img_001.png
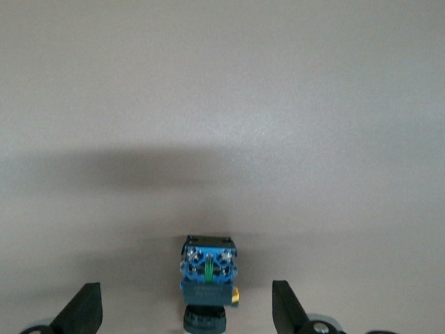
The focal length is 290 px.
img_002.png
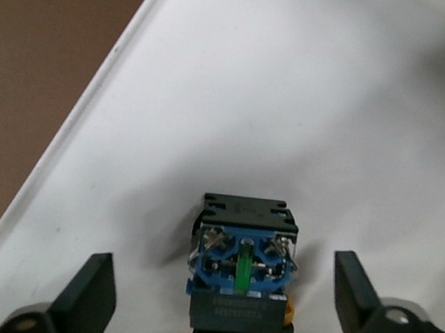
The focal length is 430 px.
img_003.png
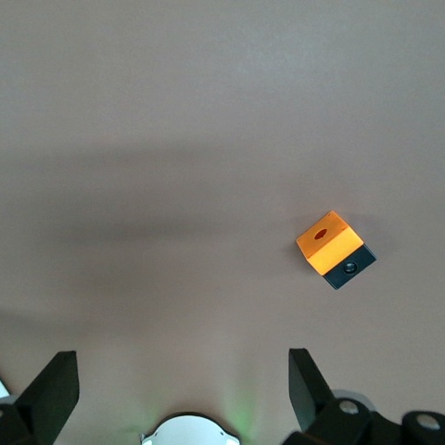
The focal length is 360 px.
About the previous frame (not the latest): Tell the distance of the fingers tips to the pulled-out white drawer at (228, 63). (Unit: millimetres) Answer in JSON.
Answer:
{"result_mm": 77}
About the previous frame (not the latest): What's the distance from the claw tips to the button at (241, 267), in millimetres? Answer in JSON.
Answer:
{"result_mm": 25}
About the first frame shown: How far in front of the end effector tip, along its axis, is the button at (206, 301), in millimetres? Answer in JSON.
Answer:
{"result_mm": 17}
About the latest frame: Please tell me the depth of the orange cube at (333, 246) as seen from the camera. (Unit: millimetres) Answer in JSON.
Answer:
{"result_mm": 475}
